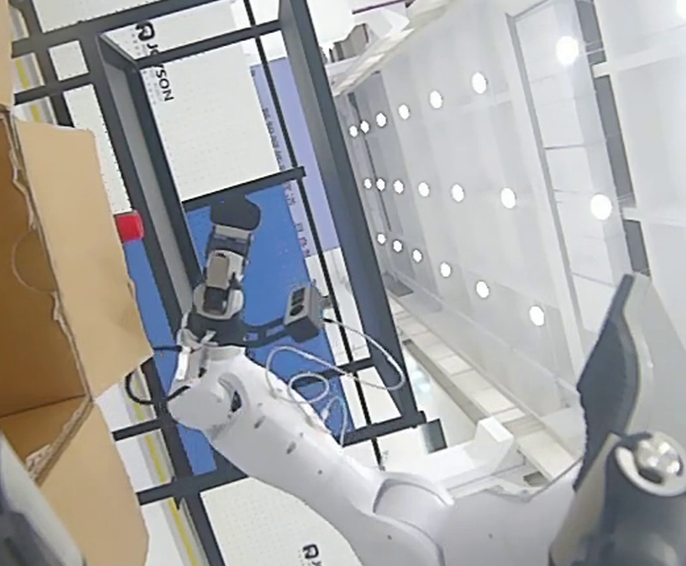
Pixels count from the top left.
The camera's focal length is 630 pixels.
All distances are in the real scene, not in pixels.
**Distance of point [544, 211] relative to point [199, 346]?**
I'd say 5.51 m.

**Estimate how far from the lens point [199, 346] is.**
Close to 0.72 m.

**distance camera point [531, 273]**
Depth: 6.37 m.

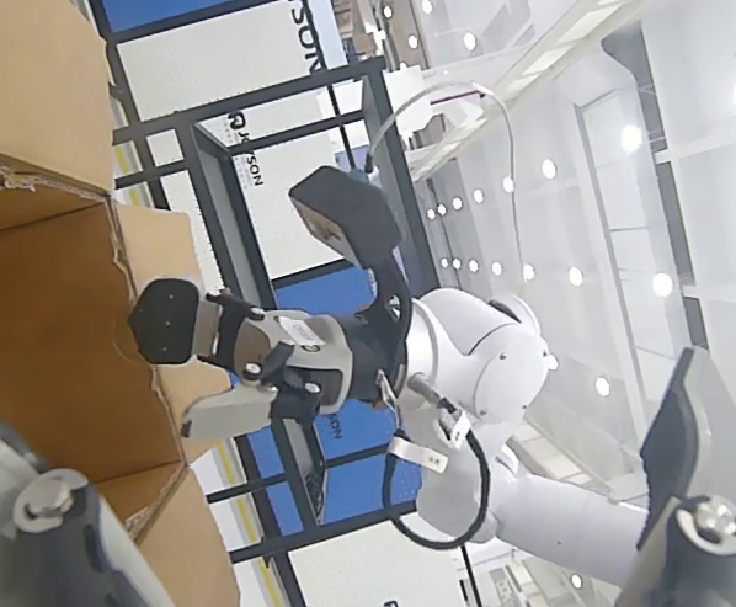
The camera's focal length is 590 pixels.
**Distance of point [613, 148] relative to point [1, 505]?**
I'd say 5.86 m.

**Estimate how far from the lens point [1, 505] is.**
Close to 0.08 m.

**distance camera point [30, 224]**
Depth: 0.48 m.

